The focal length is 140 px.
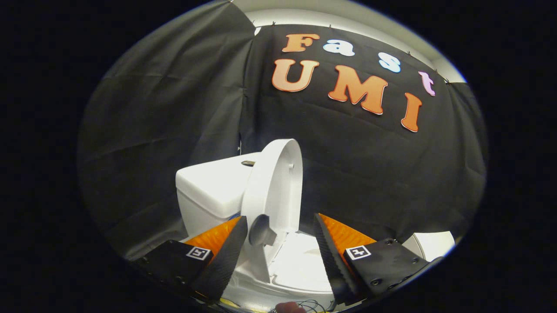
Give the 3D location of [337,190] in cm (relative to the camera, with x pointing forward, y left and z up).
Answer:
(104.6, -43.9, -29.2)

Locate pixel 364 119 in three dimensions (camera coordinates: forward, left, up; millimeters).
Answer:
(847, -594, 325)

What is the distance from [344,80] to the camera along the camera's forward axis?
32.26 inches

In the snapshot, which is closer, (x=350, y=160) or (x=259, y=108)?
(x=350, y=160)

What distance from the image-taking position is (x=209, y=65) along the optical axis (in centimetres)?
67.3

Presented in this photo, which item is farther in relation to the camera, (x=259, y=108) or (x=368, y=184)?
(x=259, y=108)

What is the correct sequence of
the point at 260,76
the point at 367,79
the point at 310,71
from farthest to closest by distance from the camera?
1. the point at 260,76
2. the point at 310,71
3. the point at 367,79

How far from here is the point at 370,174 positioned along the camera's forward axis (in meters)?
0.914

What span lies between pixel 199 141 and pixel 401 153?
1522 millimetres

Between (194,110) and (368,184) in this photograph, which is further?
(368,184)

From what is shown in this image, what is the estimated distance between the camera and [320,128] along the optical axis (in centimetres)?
99.7

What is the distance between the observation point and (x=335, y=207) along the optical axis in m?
1.082

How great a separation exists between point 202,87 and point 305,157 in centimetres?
99.6

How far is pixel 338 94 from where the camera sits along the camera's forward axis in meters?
0.876

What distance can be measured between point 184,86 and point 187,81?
1.72 inches

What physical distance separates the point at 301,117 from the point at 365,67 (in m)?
0.763

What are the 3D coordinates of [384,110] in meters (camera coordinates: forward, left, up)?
(0.763, -0.745, 0.408)

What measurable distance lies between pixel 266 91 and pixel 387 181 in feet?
4.363

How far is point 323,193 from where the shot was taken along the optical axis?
109.6 centimetres

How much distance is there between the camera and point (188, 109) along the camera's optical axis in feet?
2.340

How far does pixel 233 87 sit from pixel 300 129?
2.350ft

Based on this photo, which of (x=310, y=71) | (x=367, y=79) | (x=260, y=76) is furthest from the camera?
(x=260, y=76)

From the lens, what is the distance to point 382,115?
0.779 meters
